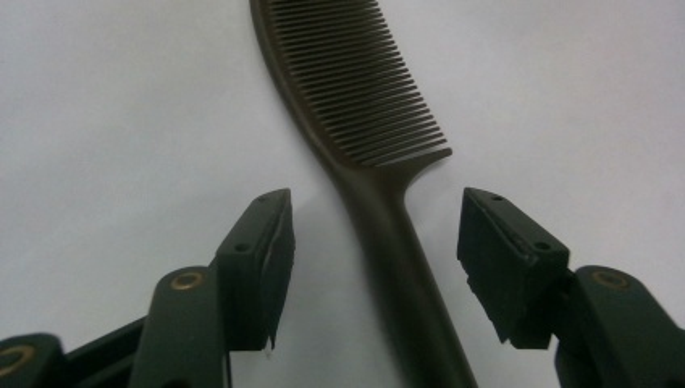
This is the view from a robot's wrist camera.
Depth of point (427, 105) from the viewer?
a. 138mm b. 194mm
a
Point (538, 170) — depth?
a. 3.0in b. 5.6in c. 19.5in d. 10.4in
b
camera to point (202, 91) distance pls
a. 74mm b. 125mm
b
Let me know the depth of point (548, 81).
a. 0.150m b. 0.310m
a
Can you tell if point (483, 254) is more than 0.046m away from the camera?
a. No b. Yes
b
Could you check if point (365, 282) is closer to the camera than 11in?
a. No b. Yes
b
